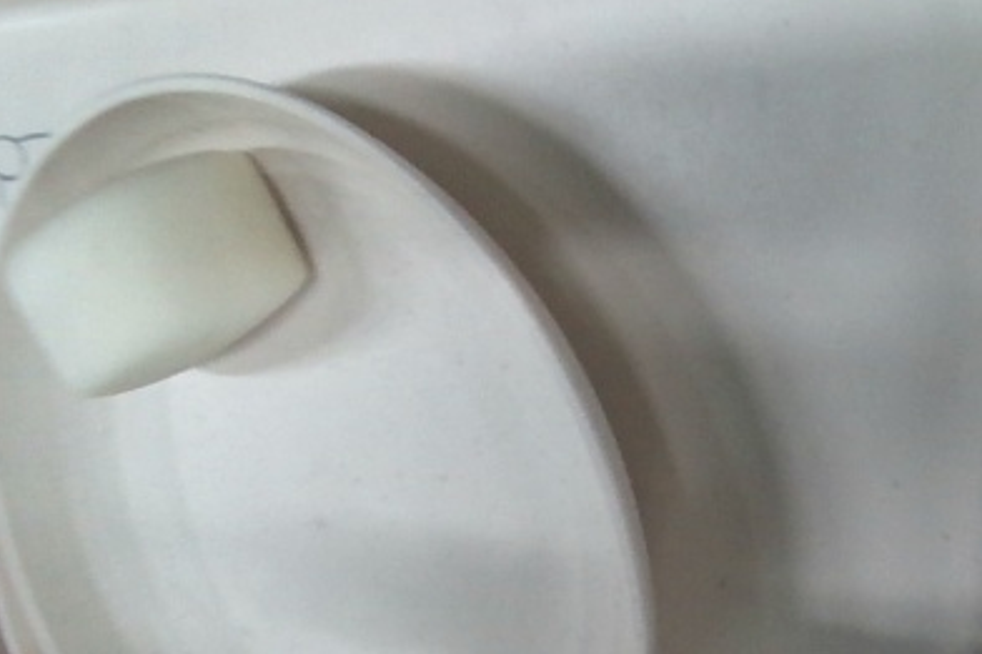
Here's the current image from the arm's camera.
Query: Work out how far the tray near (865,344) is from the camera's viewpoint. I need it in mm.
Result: The tray near (865,344) sits about 159 mm away.
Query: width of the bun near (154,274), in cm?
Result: Around 4.1 cm, I'd say.
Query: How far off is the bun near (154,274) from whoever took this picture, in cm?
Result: I'd say 19.9 cm.
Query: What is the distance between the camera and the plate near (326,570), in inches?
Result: 9.7 in.
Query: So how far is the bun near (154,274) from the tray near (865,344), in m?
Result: Roughly 0.142 m in a straight line.
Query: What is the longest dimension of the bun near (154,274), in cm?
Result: It's about 5.9 cm long.
